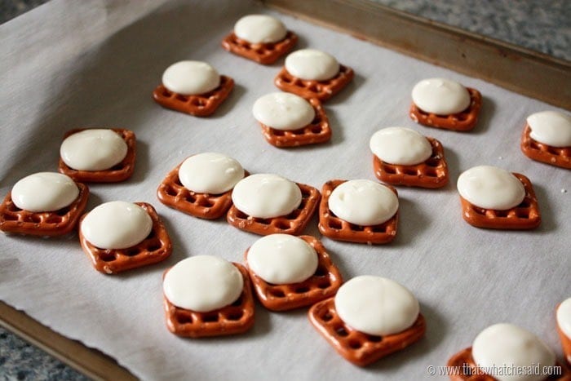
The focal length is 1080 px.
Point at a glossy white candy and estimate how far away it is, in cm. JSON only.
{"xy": [376, 305], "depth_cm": 37.8}
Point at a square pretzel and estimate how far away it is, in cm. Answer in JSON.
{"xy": [359, 339], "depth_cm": 37.3}
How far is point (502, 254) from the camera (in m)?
0.411
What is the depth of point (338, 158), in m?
0.456
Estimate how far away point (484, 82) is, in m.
0.494
